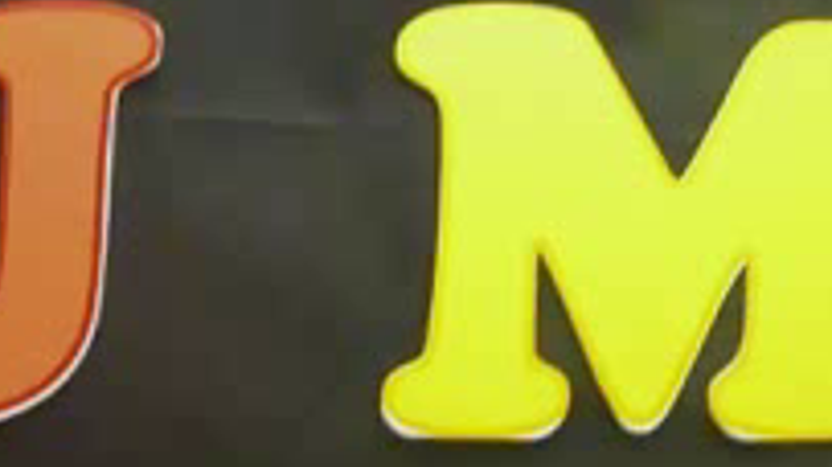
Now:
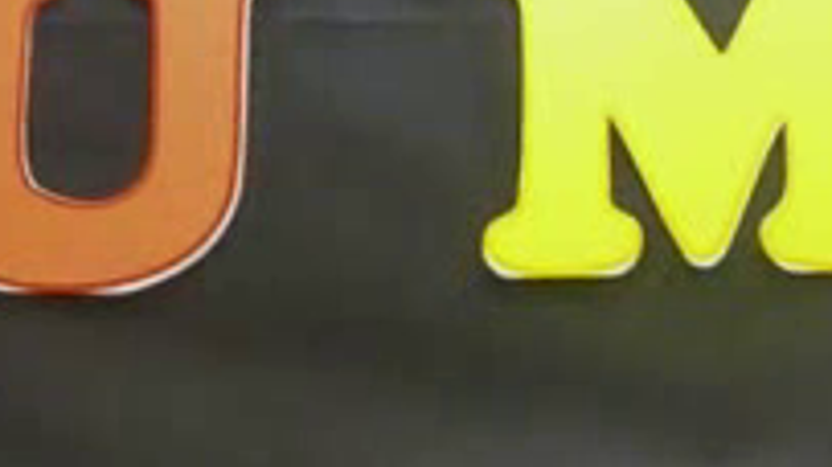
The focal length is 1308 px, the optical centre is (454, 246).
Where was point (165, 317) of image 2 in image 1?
[12, 459]
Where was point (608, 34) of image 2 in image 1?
[544, 147]
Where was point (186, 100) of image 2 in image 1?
[41, 206]
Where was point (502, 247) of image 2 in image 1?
[404, 400]
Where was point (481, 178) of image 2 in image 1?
[384, 314]
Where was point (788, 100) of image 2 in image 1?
[753, 234]
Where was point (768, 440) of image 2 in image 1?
out of view
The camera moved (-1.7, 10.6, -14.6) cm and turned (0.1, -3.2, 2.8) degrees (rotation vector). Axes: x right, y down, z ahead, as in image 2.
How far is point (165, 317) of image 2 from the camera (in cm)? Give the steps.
Match in image 1: (12, 459)
Lens distortion: too large to triangulate
Estimated depth ~ 92.8 cm
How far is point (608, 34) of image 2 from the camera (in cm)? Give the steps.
Match in image 1: (544, 147)
Lens distortion: too large to triangulate
Estimated depth ~ 95.1 cm
